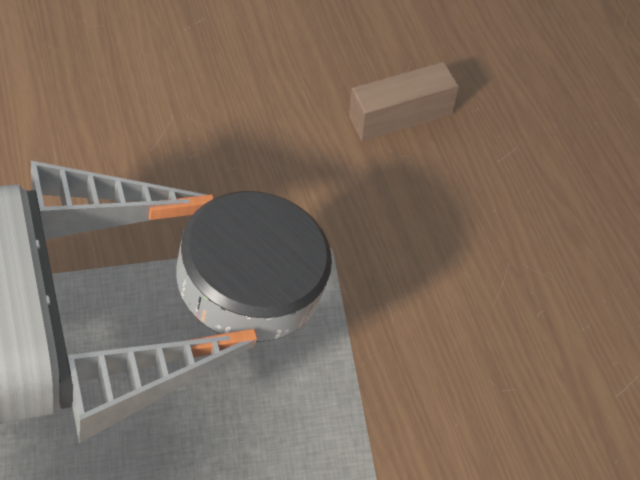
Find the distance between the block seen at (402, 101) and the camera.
26.9 inches

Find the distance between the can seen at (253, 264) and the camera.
20.0 inches

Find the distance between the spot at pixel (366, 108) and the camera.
26.7 inches

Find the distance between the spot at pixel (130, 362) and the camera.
18.3 inches

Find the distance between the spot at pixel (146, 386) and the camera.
18.1 inches

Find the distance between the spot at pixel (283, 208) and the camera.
21.0 inches

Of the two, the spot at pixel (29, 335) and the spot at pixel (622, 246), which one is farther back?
the spot at pixel (622, 246)

